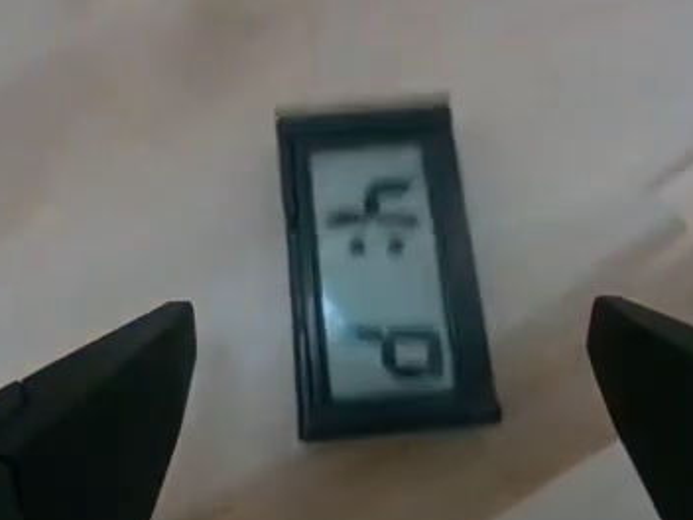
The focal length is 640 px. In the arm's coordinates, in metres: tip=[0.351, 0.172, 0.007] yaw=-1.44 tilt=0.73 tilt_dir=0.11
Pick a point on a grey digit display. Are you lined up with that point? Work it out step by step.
Grey digit display: at (384, 312)
Going straight down, the gripper lands at: (401, 327)
Gap right in the image ≈ -0.003 m
Gap up in the image ≈ 0.002 m
Image right, in the arm's axes = (cos(yaw), sin(yaw)) = (cos(-1.44), sin(-1.44)) = (0.130, -0.991)
Image up, in the arm's axes = (-sin(yaw), cos(yaw)) = (0.991, 0.130)
Move = gap right * image right + gap up * image up = -0.003 * (0.130, -0.991) + 0.002 * (0.991, 0.130) = (0.002, 0.003) m
New position = tip + move = (0.351, 0.172) + (0.002, 0.003) = (0.353, 0.175) m
Length of the move = sqrt(0.002^2 + 0.003^2) = 0.004 m
Lined up (within 0.02 m)? 0.004 < 0.02, so yes
